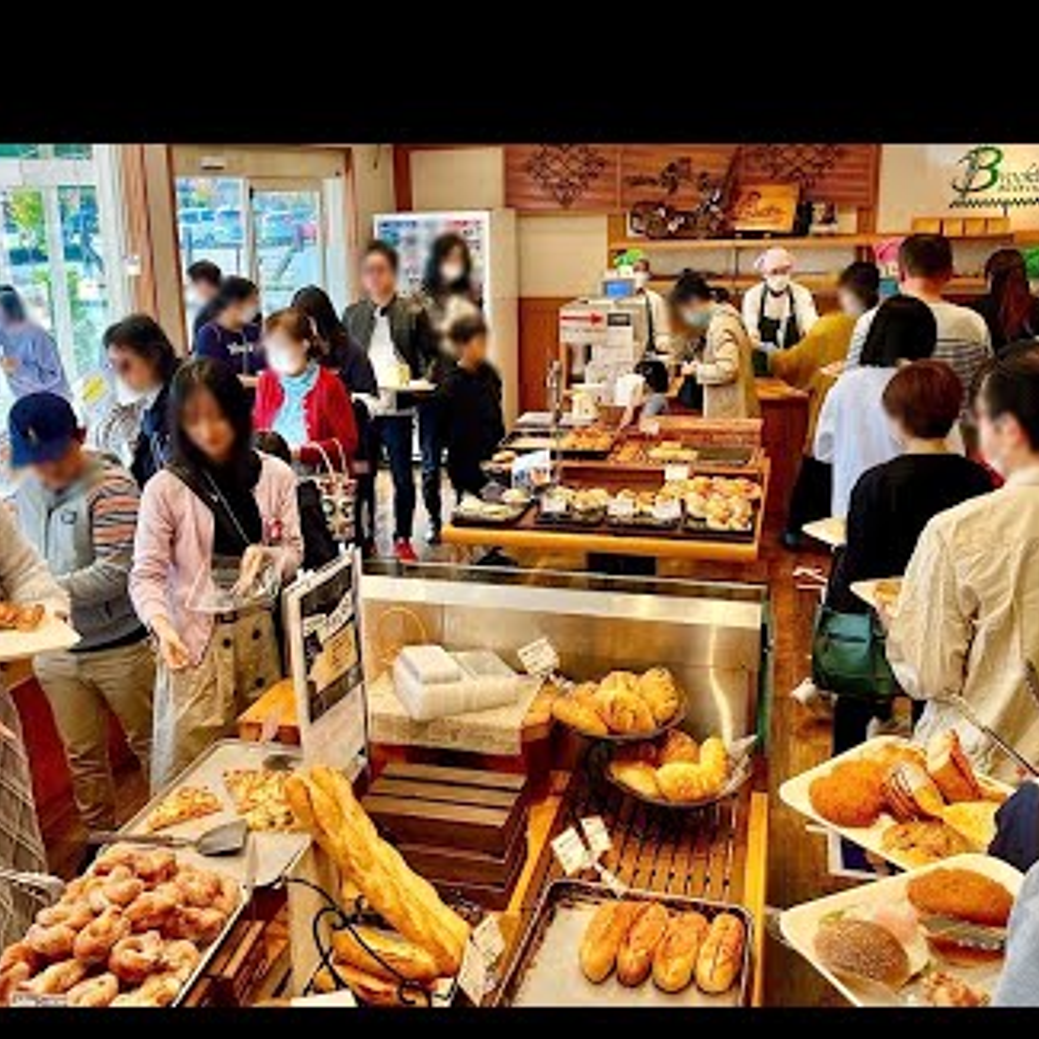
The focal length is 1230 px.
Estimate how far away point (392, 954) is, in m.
1.648
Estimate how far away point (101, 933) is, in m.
1.559
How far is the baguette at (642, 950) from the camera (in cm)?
168.5
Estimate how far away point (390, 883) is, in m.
1.738
